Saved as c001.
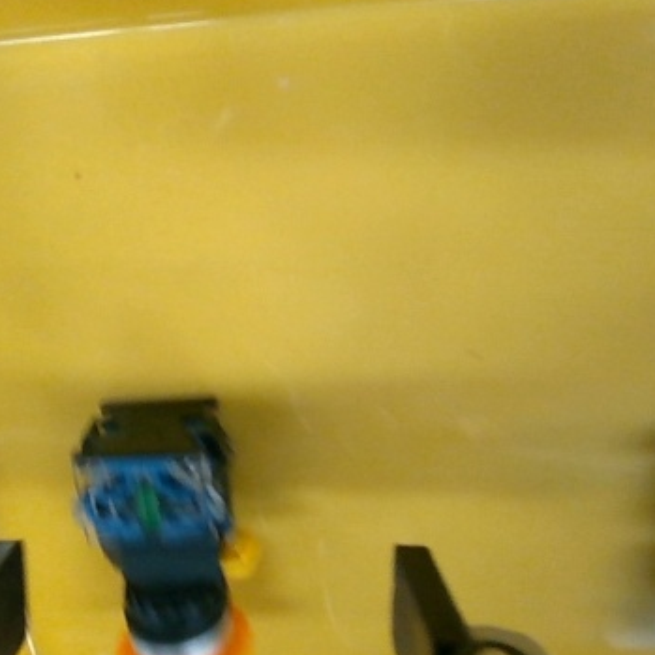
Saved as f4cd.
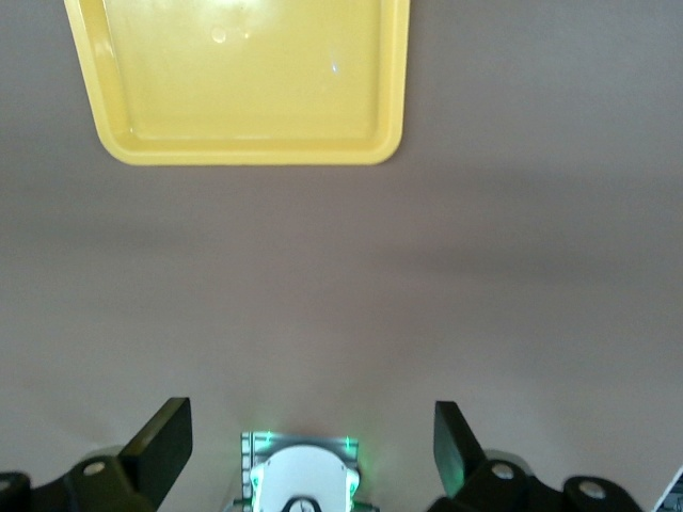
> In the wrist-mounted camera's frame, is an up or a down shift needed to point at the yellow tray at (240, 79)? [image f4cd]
up
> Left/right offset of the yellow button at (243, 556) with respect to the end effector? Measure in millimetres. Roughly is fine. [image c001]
5 millimeters right
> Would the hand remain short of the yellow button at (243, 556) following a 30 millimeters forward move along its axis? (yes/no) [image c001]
yes
